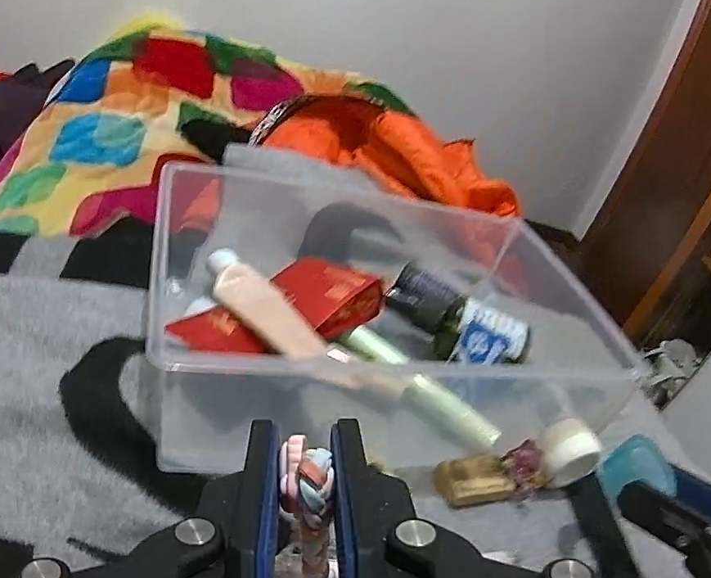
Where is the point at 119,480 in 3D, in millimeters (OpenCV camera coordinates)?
(-96, 79, 179)

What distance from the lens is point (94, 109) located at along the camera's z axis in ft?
2.127

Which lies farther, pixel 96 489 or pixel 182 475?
pixel 182 475

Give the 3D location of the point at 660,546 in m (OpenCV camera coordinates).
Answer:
(0.199, 0.159, 0.245)

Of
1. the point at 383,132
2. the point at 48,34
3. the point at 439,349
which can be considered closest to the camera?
the point at 439,349

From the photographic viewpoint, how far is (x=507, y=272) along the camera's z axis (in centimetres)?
37.1

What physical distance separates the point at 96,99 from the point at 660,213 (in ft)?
7.381

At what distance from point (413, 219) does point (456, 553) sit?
0.925 feet

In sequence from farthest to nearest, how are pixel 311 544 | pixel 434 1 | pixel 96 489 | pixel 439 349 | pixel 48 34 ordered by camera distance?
pixel 434 1
pixel 48 34
pixel 439 349
pixel 96 489
pixel 311 544

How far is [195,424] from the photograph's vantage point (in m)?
0.181

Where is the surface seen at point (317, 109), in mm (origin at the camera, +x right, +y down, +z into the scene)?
(-47, -242, 645)

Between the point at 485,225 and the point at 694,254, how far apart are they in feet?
4.284

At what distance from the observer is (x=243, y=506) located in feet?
0.268

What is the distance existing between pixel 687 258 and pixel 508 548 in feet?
4.657

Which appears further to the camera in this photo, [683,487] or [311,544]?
[683,487]

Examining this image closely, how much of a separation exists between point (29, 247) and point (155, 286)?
0.171m

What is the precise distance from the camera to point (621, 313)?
215.5cm

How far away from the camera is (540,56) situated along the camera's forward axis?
1.875 meters

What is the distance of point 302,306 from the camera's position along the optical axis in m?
0.269

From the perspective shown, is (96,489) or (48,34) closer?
(96,489)

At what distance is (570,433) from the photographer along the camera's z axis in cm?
24.9

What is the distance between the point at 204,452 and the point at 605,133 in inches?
100.71

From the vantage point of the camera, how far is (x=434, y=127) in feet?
6.592
